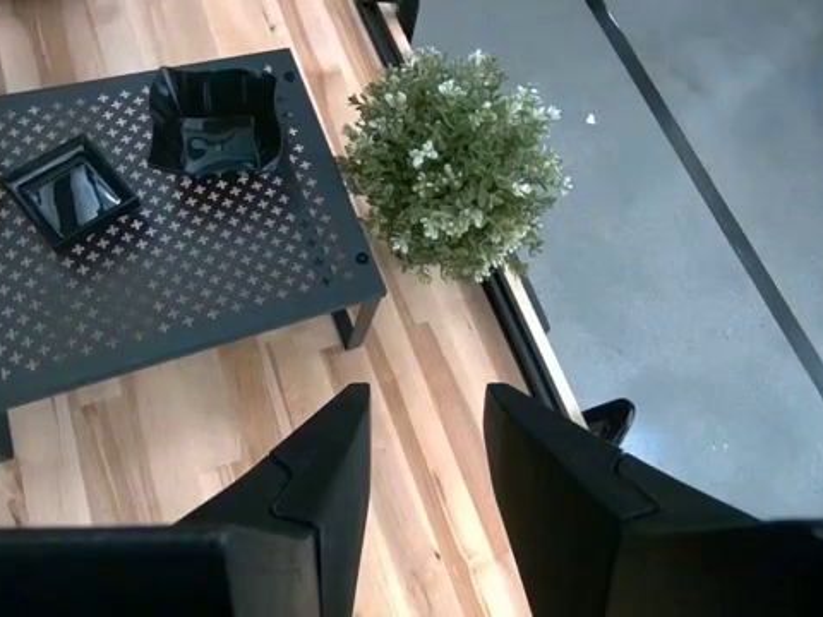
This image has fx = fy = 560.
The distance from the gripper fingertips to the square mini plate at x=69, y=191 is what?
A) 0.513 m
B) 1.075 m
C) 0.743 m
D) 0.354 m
D
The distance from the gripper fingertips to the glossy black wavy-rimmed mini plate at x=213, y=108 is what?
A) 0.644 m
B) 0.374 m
B
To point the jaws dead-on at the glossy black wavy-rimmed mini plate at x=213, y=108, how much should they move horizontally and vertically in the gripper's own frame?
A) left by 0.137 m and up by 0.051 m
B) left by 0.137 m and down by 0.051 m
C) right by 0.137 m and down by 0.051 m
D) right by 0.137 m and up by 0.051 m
A
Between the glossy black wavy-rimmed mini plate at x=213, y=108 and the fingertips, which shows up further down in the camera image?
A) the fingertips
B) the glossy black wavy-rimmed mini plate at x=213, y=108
A
